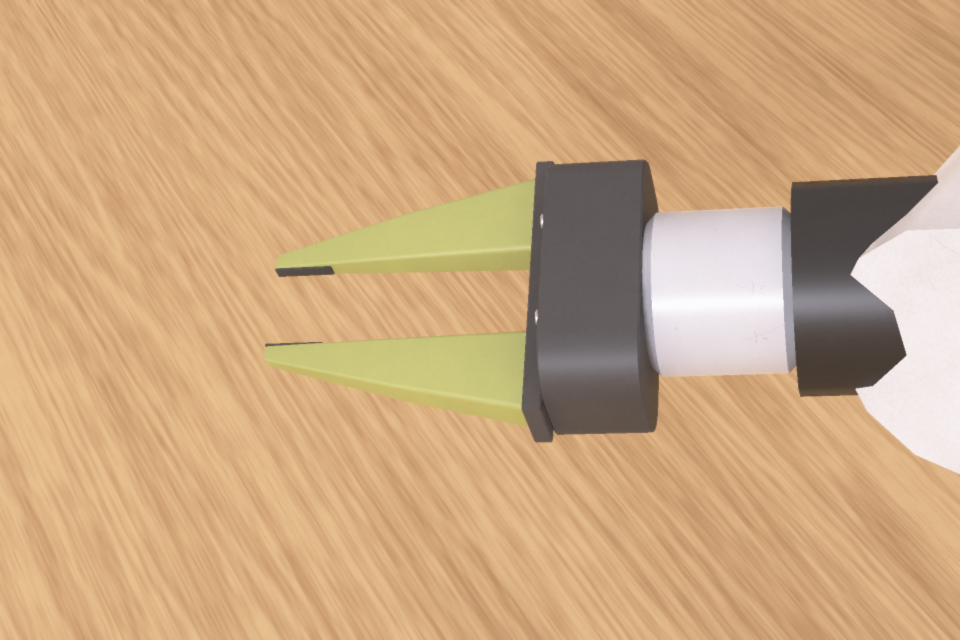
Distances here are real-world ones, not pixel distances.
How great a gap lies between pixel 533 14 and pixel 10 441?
0.437 metres

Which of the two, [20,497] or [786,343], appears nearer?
[786,343]

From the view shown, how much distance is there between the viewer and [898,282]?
0.526m

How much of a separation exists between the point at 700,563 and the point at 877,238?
9.05 inches

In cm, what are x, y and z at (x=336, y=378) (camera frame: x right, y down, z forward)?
(-4.5, 1.8, 58.5)

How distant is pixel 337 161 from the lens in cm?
94.7

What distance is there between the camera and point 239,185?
92.8 centimetres

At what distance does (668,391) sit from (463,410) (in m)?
0.252

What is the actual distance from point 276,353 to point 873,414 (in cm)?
18.7

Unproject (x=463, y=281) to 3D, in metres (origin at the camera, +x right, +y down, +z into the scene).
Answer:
(-0.008, -0.018, 0.870)

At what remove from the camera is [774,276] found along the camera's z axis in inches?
21.48

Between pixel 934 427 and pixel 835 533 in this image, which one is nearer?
pixel 934 427

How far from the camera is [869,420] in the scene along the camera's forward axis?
2.623ft

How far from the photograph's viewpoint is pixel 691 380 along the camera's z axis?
81.8 centimetres

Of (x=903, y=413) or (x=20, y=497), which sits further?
(x=20, y=497)

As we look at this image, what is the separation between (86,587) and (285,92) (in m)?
0.367

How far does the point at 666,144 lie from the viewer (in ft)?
3.171

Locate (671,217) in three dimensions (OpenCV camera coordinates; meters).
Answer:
(0.058, -0.031, 0.566)

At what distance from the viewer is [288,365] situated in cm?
58.9

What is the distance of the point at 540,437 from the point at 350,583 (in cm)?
17.4

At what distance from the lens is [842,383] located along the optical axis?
1.809 feet
